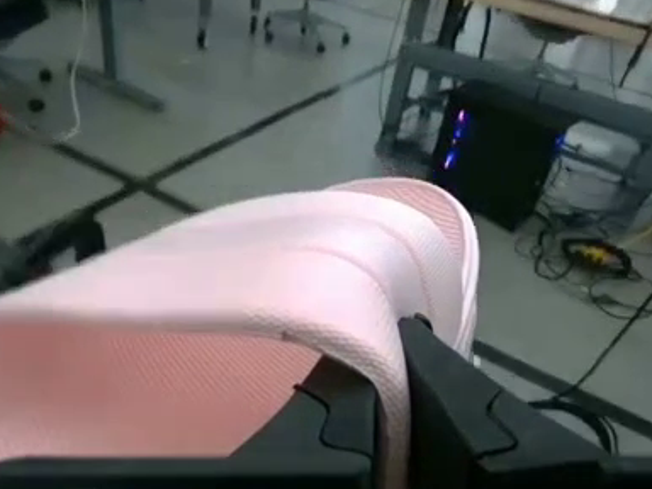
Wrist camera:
Of the pair the spot at pixel column 184, row 29 and the spot at pixel column 508, row 133, the one farther out is the spot at pixel column 184, row 29.
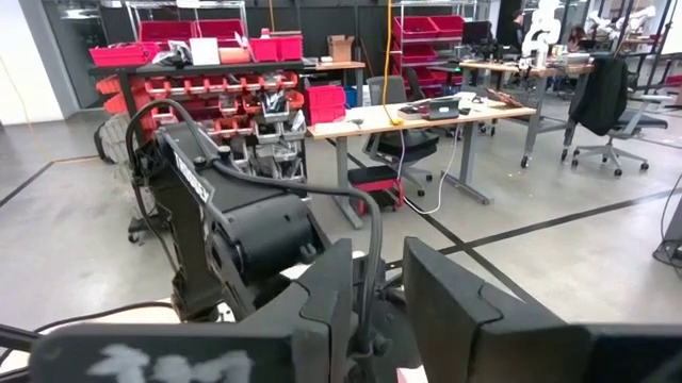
Of the pair the spot at pixel column 92, row 155 and the spot at pixel column 574, row 100, the one farther out is the spot at pixel column 92, row 155.
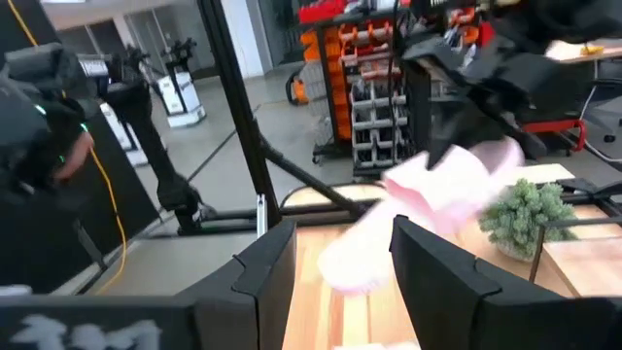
Of the pair the spot at pixel column 27, row 320 and the spot at pixel column 429, row 221, the one farther out is the spot at pixel column 429, row 221.
